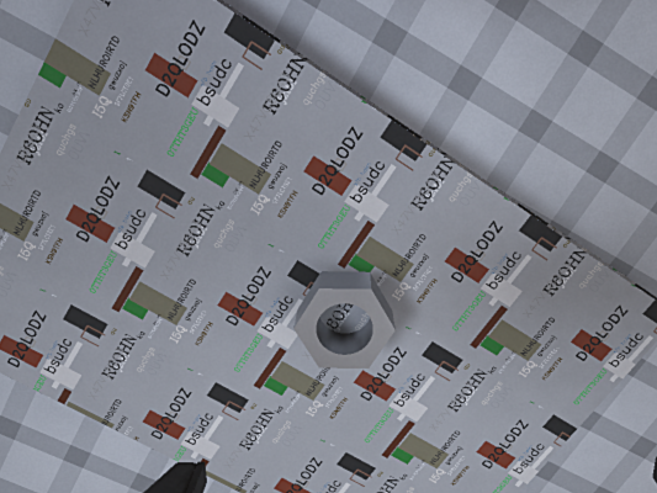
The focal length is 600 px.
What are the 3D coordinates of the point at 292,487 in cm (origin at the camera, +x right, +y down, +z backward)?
(-1.2, 8.4, -21.1)

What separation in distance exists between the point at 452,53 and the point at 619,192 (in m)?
0.070

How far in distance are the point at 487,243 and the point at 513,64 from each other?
0.054m

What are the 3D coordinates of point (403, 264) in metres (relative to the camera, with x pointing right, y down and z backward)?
(0.023, 0.005, -0.182)

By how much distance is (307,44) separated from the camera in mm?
176

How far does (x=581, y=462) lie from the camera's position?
22.1 centimetres

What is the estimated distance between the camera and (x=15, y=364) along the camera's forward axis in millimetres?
198

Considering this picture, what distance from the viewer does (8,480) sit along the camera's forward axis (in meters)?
0.231

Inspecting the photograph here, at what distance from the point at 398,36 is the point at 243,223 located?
2.81 inches

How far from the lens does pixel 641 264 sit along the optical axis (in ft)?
0.639

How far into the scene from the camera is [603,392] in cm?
19.4

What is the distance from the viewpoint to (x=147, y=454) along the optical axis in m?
0.226

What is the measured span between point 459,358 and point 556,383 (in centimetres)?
3.4

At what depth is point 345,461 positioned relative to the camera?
0.206m

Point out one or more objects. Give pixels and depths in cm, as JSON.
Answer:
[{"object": "book", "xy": [215, 249], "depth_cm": 18.3}, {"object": "nut", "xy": [343, 344], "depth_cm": 18.4}]
